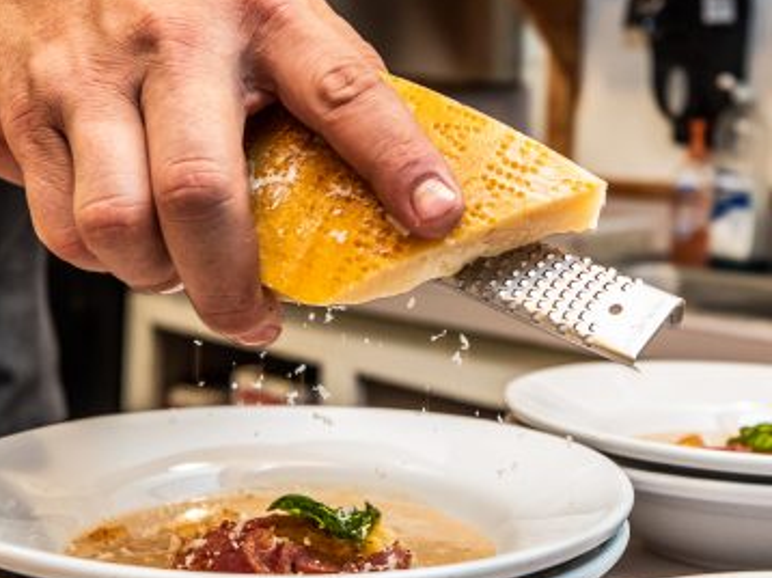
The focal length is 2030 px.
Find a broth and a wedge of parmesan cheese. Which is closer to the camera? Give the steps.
Broth: pixel (238, 507), depth ≈ 80.4 cm
Wedge of parmesan cheese: pixel (361, 234), depth ≈ 70.8 cm
Comparison: 70.8 < 80.4
Answer: wedge of parmesan cheese
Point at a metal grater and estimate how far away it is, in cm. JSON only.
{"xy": [572, 298], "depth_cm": 71.3}
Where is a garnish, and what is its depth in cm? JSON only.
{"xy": [331, 516], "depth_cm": 72.3}
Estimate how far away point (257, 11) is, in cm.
71.9
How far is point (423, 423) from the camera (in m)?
0.86
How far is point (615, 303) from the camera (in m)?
0.70
